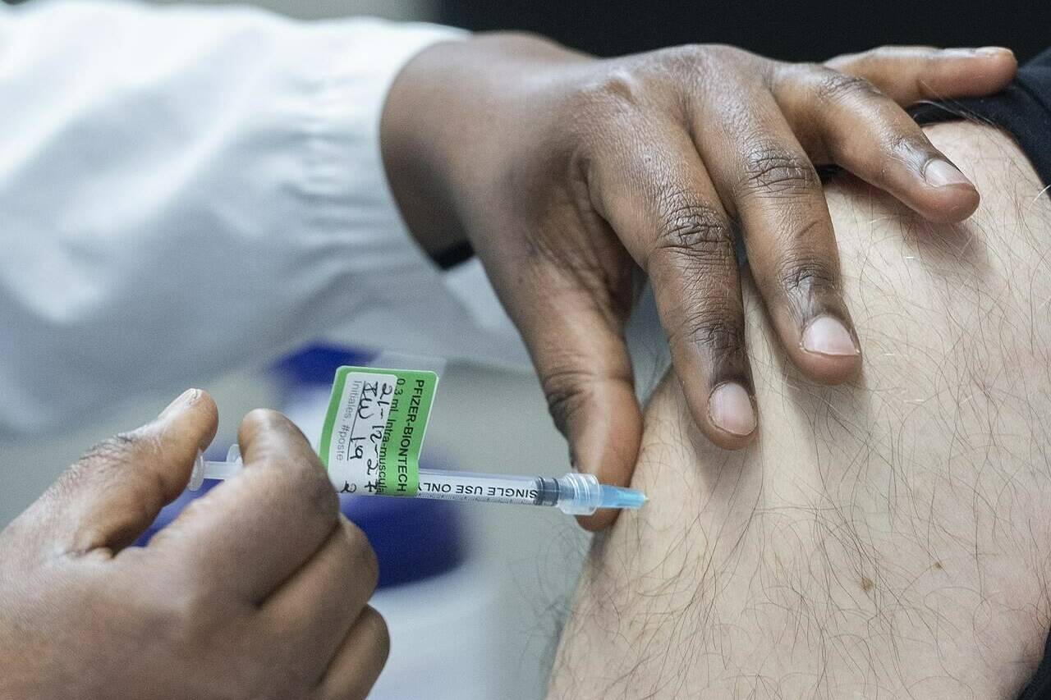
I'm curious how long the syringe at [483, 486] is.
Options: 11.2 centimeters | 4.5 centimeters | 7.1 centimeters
11.2 centimeters
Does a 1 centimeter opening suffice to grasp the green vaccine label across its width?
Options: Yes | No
No
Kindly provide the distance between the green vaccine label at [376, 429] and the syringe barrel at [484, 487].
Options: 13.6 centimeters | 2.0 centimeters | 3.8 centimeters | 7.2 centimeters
3.8 centimeters
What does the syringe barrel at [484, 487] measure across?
0.7 centimeters
